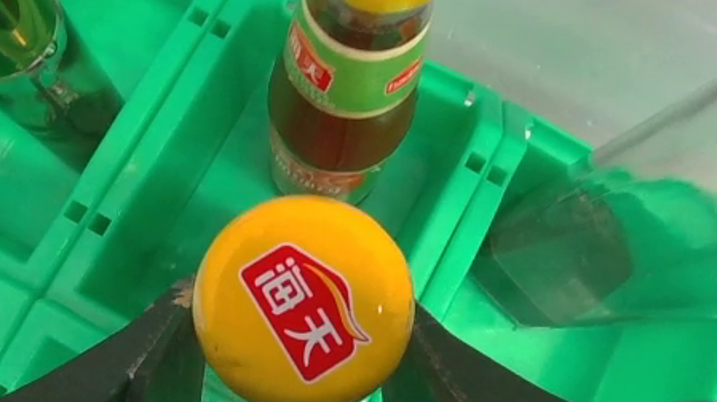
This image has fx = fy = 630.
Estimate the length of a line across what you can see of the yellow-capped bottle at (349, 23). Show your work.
Real span ≈ 3.3 cm
Edge pixels: (296, 10), (423, 41)
Span in pixels = √((423 - 296)² + (41 - 10)²) = 131 px
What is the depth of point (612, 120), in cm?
29.2
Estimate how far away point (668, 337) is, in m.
0.269
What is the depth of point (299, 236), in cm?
10.7
